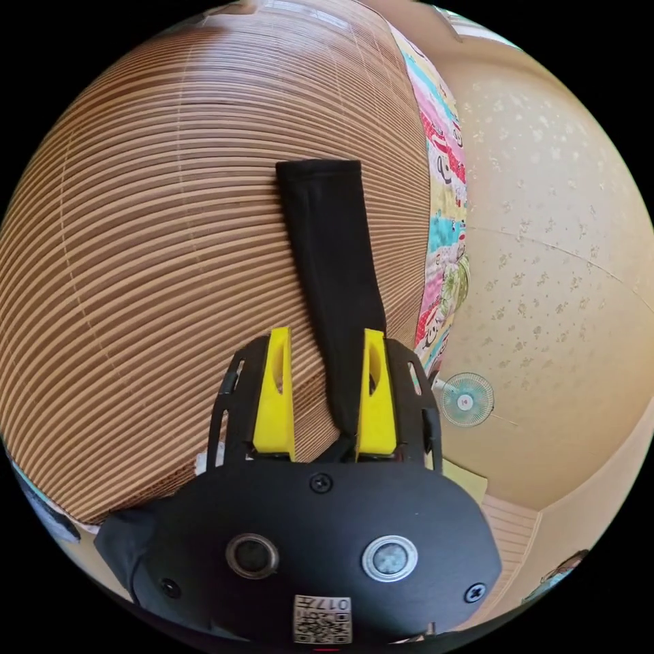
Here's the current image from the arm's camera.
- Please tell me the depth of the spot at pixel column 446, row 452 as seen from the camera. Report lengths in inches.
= 68.2
